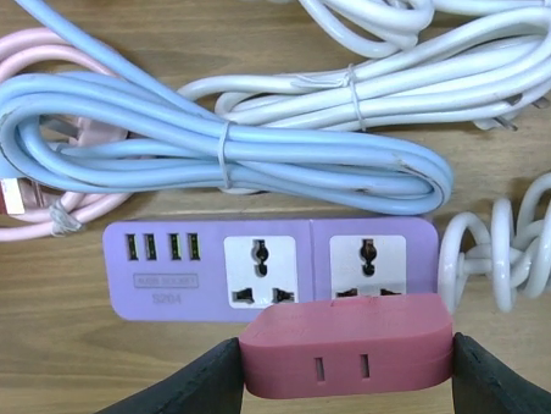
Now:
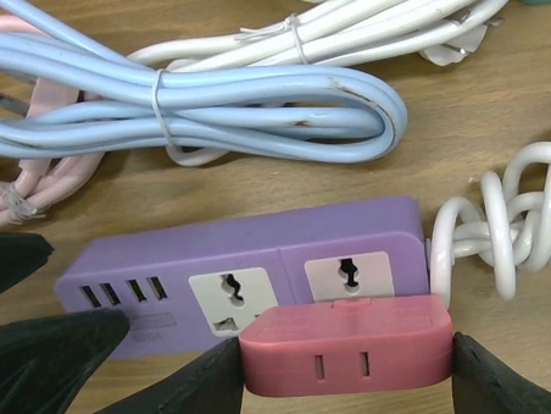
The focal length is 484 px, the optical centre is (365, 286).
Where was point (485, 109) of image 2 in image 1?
[517, 167]
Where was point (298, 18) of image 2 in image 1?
[355, 73]
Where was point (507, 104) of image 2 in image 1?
[537, 165]
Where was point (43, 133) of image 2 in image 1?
[110, 174]
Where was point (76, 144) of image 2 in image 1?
[140, 185]
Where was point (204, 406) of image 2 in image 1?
on the gripper
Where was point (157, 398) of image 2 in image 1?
on the gripper
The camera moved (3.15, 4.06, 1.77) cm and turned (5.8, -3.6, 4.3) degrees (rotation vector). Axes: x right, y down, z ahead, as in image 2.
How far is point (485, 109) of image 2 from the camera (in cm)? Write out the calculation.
Same point in image 1: (517, 167)
Lens distortion: small
With the camera's turn undone = (517, 167) rotated by (-5.8, 3.6, -4.3) degrees = (540, 204)
Parallax in y = 204 - 109 = 95 px
Pixels from centre = 204 - 286 = -82 px
Depth = (focal length * move down - pixels from centre * move ahead) / parallax = (484 * 4.06 - (-82) * 1.77) / 95 = (1965.04 - (-145.14)) / 95 = 2110.18 / 95 = 22.2 cm
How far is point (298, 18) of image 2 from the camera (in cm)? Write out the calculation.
Same point in image 1: (355, 73)
Lens distortion: small
With the camera's turn undone = (355, 73) rotated by (-5.8, 3.6, -4.3) degrees = (372, 129)
Parallax in y = 129 - 18 = 111 px
Pixels from centre = 129 - 286 = -157 px
Depth = (focal length * move down - pixels from centre * move ahead) / parallax = (484 * 4.06 - (-157) * 1.77) / 111 = (1965.04 - (-277.89)) / 111 = 2242.93 / 111 = 20.2 cm
